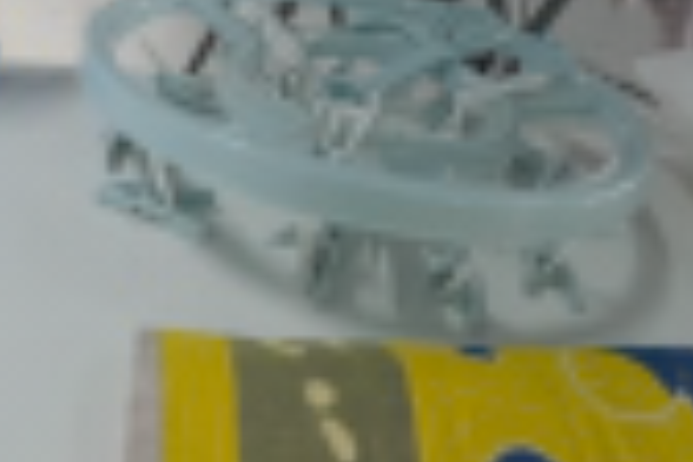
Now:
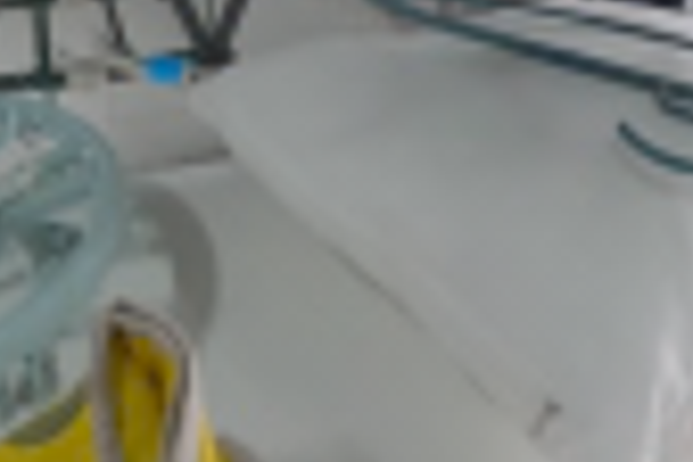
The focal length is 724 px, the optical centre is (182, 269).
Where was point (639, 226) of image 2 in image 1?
out of view
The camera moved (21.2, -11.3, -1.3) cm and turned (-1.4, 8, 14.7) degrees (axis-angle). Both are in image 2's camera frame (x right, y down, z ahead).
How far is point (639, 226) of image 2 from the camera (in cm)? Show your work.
Same point in image 1: out of view, so can't triangulate
Depth by eye ≈ 26.6 cm
